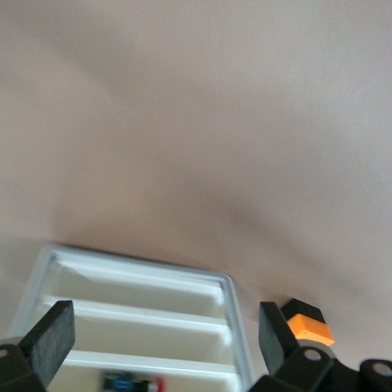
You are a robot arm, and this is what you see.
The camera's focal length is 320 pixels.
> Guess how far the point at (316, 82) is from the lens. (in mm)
Estimated at 346 millimeters.
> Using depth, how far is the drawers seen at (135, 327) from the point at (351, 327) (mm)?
Around 450 millimeters.
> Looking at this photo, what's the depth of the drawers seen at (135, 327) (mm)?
427 millimeters or so.
